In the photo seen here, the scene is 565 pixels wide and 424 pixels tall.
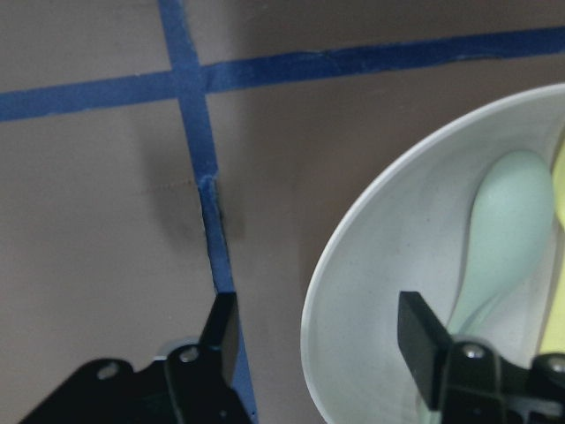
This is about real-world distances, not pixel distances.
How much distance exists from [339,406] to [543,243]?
4.48 inches

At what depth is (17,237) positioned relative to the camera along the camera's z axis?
16.6 centimetres

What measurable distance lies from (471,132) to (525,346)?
0.408 ft

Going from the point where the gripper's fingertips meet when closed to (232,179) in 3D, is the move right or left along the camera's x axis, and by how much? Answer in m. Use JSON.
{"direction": "left", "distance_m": 0.035}

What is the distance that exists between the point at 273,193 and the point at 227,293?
0.046 meters

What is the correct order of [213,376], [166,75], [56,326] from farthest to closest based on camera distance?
[56,326]
[166,75]
[213,376]

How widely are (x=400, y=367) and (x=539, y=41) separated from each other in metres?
0.156

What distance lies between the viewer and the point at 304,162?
16.7cm

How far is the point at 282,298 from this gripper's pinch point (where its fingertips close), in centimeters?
3.6

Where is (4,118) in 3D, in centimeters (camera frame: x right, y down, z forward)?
(-10.3, -3.3, 14.8)

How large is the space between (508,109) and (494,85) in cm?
1.2

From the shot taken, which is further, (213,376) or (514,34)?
(514,34)

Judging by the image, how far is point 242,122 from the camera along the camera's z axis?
0.520 feet

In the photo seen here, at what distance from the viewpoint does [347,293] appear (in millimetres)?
178

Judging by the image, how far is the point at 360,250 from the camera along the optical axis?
17.2cm

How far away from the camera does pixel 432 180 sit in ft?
0.550

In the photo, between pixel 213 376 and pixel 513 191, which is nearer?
pixel 213 376

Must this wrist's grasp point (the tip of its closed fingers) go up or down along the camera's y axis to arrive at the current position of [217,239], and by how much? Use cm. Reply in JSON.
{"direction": "up", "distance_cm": 2.6}

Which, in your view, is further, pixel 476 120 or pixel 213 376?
pixel 476 120

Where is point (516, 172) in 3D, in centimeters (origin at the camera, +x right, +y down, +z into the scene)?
(9.0, -1.5, 16.4)

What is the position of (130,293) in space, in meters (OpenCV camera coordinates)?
(-0.070, 0.037, 0.182)

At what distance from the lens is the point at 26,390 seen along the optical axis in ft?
0.644

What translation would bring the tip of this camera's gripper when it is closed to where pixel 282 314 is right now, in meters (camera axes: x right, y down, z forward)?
(-0.015, 0.010, 0.037)

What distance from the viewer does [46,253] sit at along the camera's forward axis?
17.0 centimetres

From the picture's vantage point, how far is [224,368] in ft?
0.382

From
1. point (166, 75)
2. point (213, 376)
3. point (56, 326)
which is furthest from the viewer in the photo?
point (56, 326)

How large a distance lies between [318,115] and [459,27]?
0.062 m
